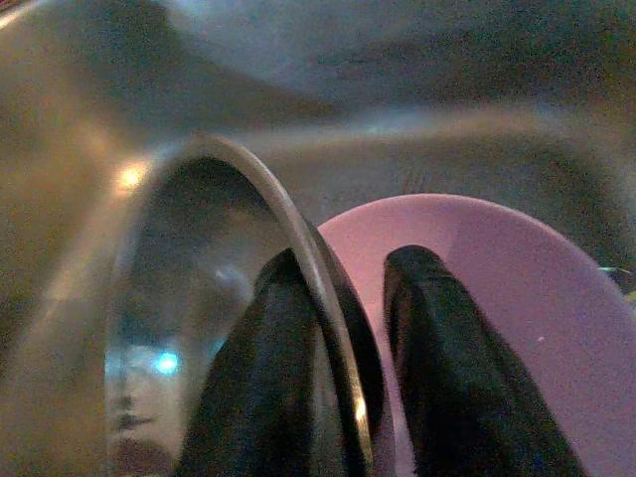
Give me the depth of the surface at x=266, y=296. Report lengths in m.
0.074m
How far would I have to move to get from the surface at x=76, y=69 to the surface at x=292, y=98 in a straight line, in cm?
13.9cm
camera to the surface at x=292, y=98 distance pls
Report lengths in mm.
269mm
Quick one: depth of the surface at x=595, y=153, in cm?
23.0cm
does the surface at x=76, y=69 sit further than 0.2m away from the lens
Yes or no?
yes
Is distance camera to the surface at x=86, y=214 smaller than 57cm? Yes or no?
yes
